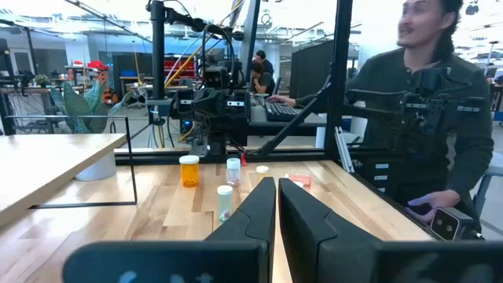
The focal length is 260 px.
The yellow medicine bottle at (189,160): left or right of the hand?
left
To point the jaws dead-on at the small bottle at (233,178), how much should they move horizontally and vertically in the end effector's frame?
left 5.2 cm, down 17.8 cm
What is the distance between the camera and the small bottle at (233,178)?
49.9 cm
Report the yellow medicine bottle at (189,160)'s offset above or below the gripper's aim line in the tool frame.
down 14.2 cm
